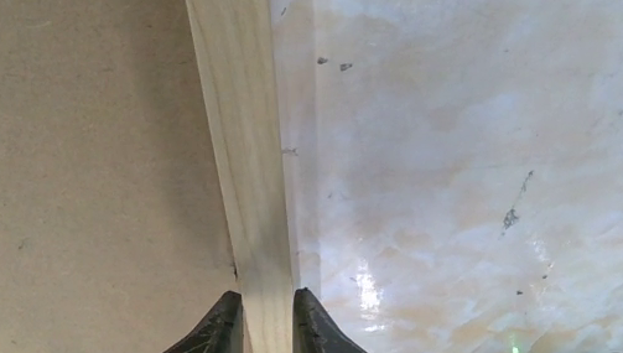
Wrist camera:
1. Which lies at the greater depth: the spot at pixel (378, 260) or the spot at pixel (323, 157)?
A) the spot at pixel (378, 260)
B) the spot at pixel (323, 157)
A)
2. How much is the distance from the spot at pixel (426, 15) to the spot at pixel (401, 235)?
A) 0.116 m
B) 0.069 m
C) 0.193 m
B)
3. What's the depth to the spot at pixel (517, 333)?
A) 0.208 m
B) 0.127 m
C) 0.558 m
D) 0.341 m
A)
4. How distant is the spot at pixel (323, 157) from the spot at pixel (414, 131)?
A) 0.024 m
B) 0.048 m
A)
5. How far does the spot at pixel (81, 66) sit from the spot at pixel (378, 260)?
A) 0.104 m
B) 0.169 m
A)
